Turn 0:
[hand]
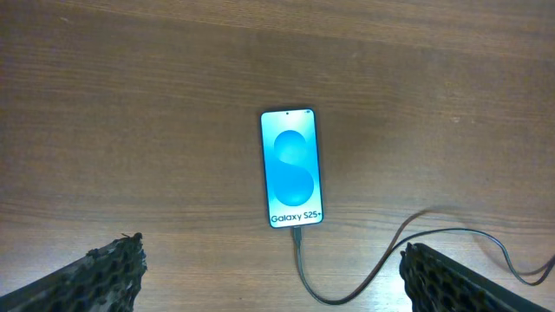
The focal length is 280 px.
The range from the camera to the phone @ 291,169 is 38.2 centimetres.
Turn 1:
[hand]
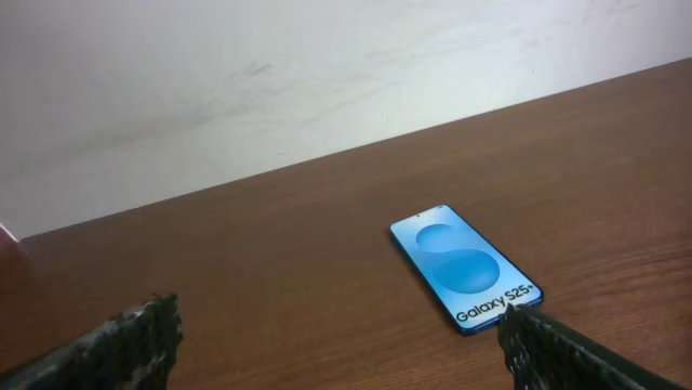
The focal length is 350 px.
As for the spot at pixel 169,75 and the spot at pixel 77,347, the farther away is the spot at pixel 169,75.
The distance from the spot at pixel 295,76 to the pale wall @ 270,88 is 4.5 centimetres.
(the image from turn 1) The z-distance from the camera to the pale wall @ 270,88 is 56.6 centimetres.
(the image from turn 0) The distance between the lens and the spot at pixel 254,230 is 38.5 centimetres.
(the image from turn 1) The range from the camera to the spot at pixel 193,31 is 51.5 centimetres.
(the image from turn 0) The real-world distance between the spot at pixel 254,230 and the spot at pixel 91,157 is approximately 23.1 centimetres.
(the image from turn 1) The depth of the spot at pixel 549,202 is 37.7 centimetres.
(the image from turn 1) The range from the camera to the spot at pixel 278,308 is 34.1 centimetres.
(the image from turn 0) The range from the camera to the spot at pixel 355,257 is 40.5 centimetres.
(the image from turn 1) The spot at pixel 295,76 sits 56.1 centimetres from the camera.
